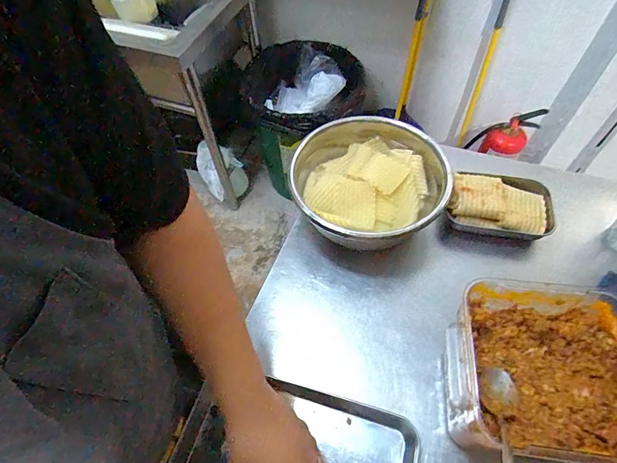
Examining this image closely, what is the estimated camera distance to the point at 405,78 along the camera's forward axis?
1417 millimetres

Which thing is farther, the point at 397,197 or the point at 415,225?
the point at 397,197

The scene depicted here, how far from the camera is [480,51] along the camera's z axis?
1373mm

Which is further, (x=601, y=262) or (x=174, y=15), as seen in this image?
(x=174, y=15)

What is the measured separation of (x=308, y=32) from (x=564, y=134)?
955 millimetres

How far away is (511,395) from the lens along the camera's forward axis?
1.402 feet

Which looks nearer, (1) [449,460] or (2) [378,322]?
(1) [449,460]

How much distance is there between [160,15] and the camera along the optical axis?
1357 mm

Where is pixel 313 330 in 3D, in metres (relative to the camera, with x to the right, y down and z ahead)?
(0.008, 0.159, 0.606)

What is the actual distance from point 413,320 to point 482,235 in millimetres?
207

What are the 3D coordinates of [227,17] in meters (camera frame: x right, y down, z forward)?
(-0.291, -0.766, 1.356)

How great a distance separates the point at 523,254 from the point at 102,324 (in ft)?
2.140

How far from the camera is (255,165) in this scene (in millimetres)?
1682

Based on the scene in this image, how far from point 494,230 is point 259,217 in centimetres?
111.8

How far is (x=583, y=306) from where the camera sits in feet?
1.466

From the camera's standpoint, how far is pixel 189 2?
130.4 cm

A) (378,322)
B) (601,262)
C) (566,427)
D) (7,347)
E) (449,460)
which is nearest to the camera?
(7,347)

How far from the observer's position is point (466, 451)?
0.494 metres

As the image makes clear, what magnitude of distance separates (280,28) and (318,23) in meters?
0.141

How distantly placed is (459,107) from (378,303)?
1325 mm

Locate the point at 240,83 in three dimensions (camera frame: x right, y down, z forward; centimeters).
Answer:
(-27.3, -59.7, 152.3)

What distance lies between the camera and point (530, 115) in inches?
48.59

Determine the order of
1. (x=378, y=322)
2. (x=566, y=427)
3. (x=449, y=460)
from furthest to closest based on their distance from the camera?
1. (x=378, y=322)
2. (x=449, y=460)
3. (x=566, y=427)
